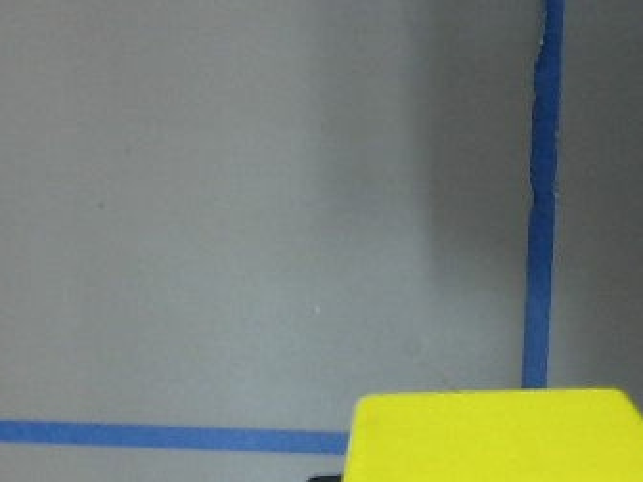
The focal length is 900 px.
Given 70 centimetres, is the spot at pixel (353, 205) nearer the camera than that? yes
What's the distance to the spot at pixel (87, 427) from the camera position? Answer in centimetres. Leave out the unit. 39.6
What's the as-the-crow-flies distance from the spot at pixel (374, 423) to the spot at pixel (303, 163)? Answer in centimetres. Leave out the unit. 22.6
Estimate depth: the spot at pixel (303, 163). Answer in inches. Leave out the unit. 14.3
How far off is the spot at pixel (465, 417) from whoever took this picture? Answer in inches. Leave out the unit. 5.7
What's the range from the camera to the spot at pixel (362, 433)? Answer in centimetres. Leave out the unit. 14.2
